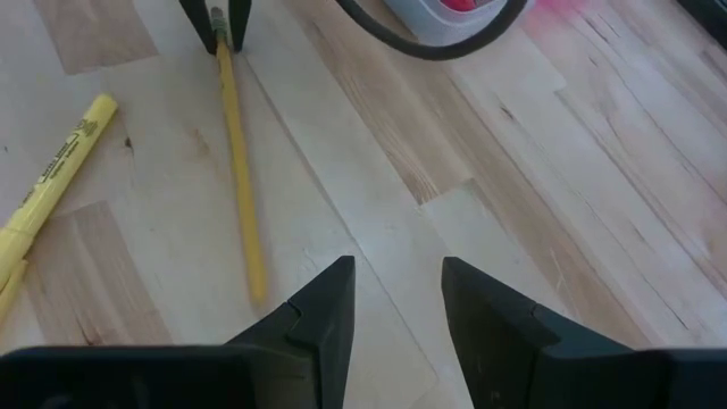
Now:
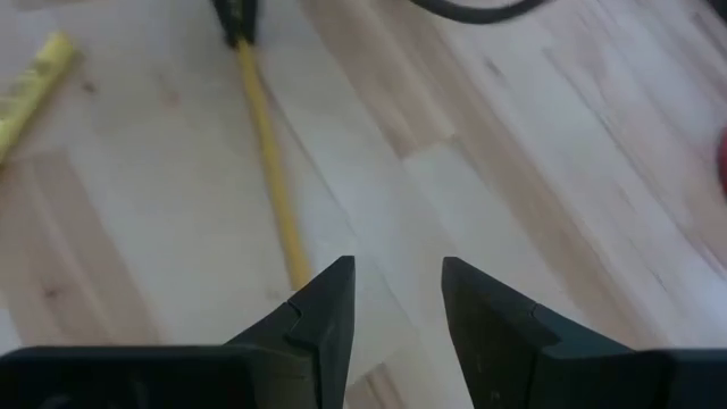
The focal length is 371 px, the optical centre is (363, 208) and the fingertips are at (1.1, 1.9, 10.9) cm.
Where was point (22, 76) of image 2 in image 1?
[71, 137]
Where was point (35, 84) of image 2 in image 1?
[82, 143]
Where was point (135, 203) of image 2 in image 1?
[169, 252]
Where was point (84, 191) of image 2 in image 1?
[122, 242]
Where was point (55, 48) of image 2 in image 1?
[100, 109]
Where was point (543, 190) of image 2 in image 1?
[557, 228]
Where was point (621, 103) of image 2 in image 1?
[632, 139]
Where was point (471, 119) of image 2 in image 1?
[486, 163]
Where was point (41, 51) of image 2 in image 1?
[88, 112]
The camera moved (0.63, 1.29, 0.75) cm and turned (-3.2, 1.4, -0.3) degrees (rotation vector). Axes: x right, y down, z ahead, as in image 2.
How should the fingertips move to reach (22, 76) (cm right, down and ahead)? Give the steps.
Same point in image 1: (71, 137)
Lens distortion: small
Corrected for the turn = (71, 137) rotated by (3.2, -1.4, 0.3) degrees = (53, 112)
Disparity in y = 112 - 76 = 36 px
Pixels from centre = 112 - 208 = -96 px
Depth = (focal length * move down - pixels from centre * move ahead) / disparity = (371 * 1.29 - (-96) * 0.75) / 36 = (478.59 - (-72)) / 36 = 550.59 / 36 = 15.3 cm
Right of the camera: about -14.3 cm
Down from the camera: about -5.5 cm
Offset = (right, down, depth) - fingertips = (-14.3, -5.5, 15.3) - (1.1, 1.9, 10.9) = (-15.4, -7.4, 4.4) cm
Would closing now pinch that exact spot? no
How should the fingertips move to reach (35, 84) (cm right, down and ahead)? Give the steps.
Same point in image 1: (82, 143)
Lens distortion: small
Corrected for the turn = (82, 143) rotated by (3.2, -1.4, 0.3) degrees = (64, 118)
Disparity in y = 118 - 84 = 34 px
Pixels from centre = 118 - 208 = -90 px
Depth = (focal length * move down - pixels from centre * move ahead) / disparity = (371 * 1.29 - (-90) * 0.75) / 34 = (478.59 - (-67.5)) / 34 = 546.09 / 34 = 16.1 cm
Right of the camera: about -14.4 cm
Down from the camera: about -5.4 cm
Offset = (right, down, depth) - fingertips = (-14.4, -5.4, 16.1) - (1.1, 1.9, 10.9) = (-15.5, -7.3, 5.2) cm
Would closing now pinch that exact spot? no
